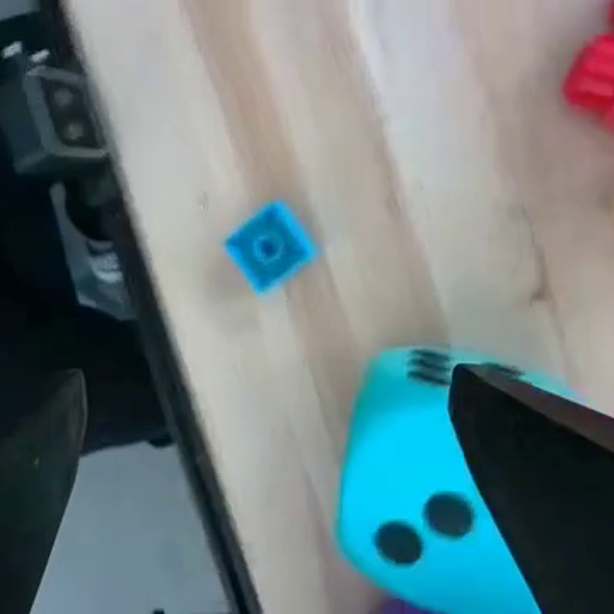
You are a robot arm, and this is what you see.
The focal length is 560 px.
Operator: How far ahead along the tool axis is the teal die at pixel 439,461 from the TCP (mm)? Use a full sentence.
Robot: In the pointing direction, the distance still to close between the jaws and the teal die at pixel 439,461 is 62 mm.
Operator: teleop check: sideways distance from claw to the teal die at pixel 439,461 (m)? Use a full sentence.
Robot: The lateral offset of the teal die at pixel 439,461 from the gripper fingertips is 0.061 m to the right.
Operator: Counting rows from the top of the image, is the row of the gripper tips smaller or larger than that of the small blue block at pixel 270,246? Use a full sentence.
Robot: The row number is larger for the gripper tips.
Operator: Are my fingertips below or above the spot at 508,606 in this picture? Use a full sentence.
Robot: The fingertips appear above the spot at 508,606 in the picture.
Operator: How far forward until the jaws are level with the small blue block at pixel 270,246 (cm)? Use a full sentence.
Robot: Ignoring sideways offset, the small blue block at pixel 270,246 is ahead of the fingertips along the approach axis by 16.1 cm.
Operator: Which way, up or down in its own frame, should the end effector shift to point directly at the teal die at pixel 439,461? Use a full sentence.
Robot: For pointing at the teal die at pixel 439,461, the required vertical shift in gripper coordinates is down.
